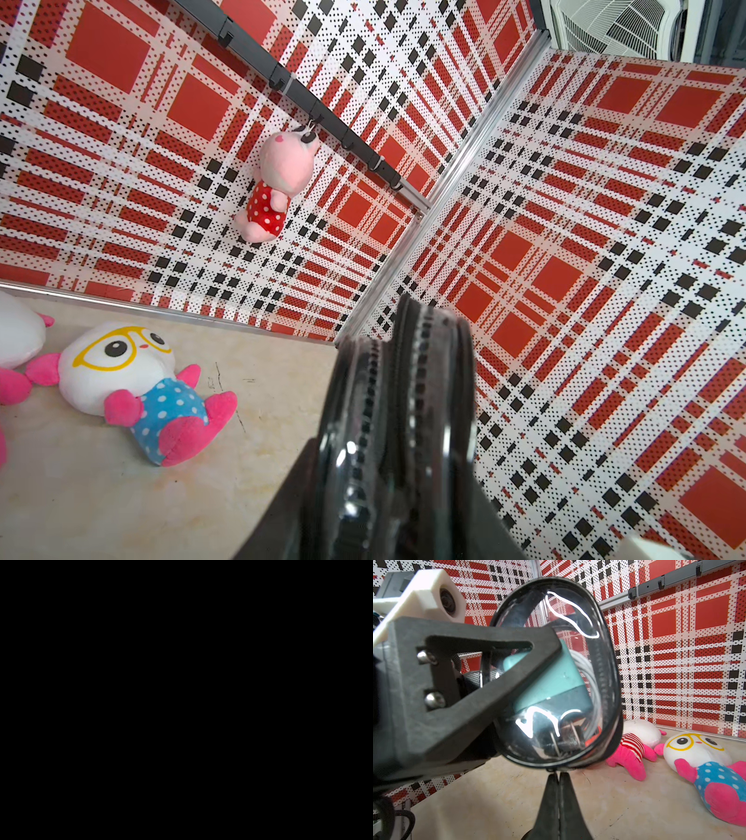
(1) Work out how far the teal plug adapter located at (x=550, y=681) is from the camera's viewpoint.
A. 128 mm
B. 86 mm
Solution: B
(2) please estimate depth for the spot at pixel (x=400, y=664)
A. 31 mm
B. 66 mm
C. 45 mm
D. 21 mm
Solution: B
(3) Compute the depth of the spot at pixel (x=646, y=761) in camera coordinates.
A. 246 mm
B. 453 mm
C. 833 mm
Solution: B
(4) the depth at the spot at pixel (x=638, y=658)?
A. 619 mm
B. 1224 mm
Solution: A
